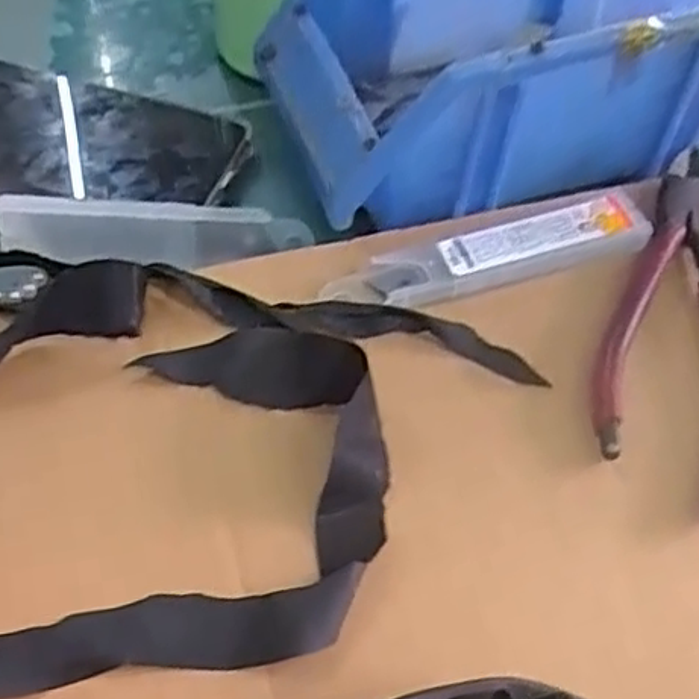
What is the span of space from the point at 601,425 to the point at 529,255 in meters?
0.08

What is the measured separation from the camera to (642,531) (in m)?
0.30

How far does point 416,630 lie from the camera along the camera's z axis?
0.882 feet

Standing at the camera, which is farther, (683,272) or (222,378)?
(683,272)

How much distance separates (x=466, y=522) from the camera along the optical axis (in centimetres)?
29.6

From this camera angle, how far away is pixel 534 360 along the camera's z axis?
13.60 inches

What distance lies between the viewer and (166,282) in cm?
35.8

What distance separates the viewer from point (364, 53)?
46.5cm

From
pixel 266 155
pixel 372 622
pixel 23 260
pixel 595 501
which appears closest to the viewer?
pixel 372 622

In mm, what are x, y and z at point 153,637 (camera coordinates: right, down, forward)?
(-59, 88, 258)

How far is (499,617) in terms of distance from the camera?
275 millimetres

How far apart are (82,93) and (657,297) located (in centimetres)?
27.0

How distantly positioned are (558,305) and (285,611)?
6.52 inches

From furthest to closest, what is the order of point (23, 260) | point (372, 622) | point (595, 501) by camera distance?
point (23, 260)
point (595, 501)
point (372, 622)

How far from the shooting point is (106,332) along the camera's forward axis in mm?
336

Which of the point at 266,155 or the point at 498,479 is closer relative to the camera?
the point at 498,479

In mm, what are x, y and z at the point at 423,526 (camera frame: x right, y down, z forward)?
(24, 58, 293)

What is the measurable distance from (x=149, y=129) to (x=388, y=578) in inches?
9.69

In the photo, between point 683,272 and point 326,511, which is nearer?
point 326,511

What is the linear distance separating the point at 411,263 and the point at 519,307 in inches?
1.73

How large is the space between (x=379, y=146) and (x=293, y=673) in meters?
0.20

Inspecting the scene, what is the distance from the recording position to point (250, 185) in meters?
0.42

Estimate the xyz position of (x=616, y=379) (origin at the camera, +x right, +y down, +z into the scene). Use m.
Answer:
(0.091, 0.013, 0.335)
